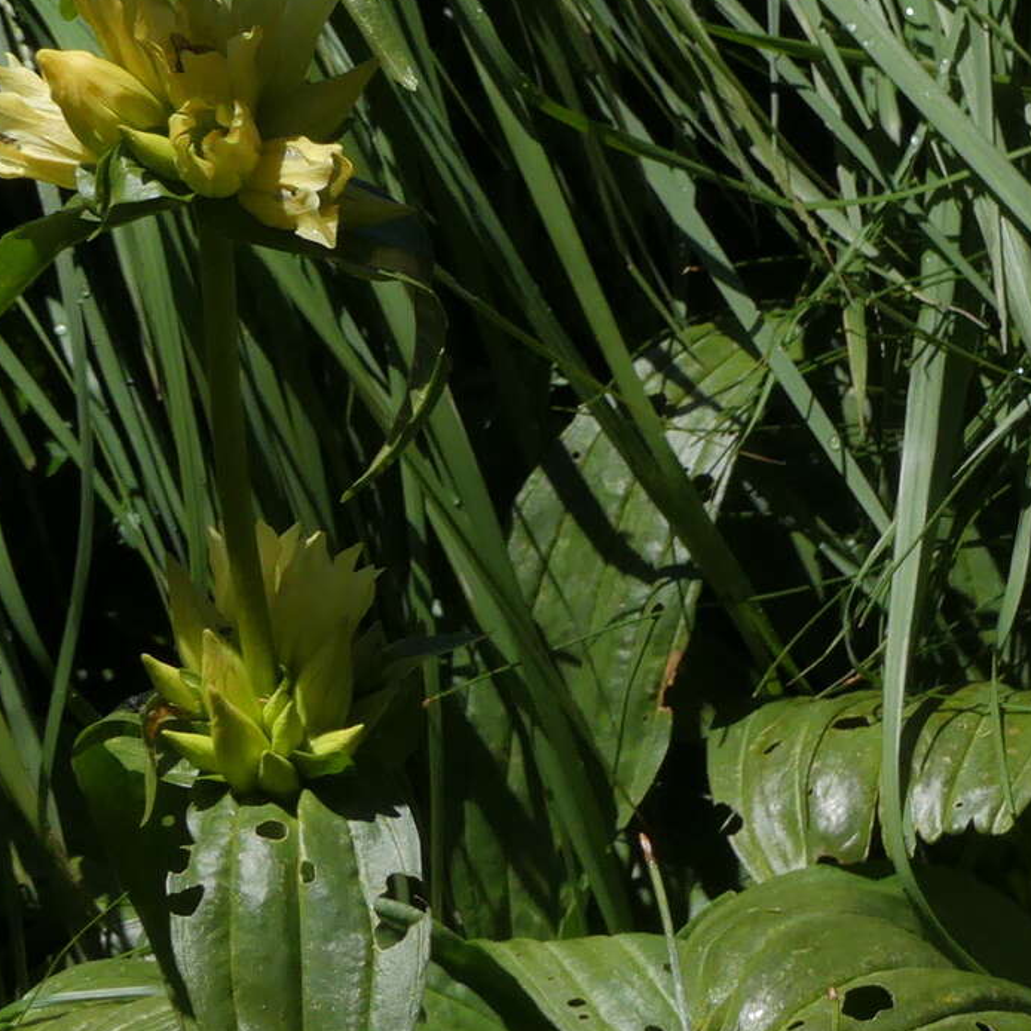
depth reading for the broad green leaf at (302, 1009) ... 87.8 centimeters
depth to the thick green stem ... 87.1 centimeters
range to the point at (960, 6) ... 112.3 centimeters
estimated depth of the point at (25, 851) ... 107.3 centimeters
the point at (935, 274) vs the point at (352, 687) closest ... the point at (352, 687)
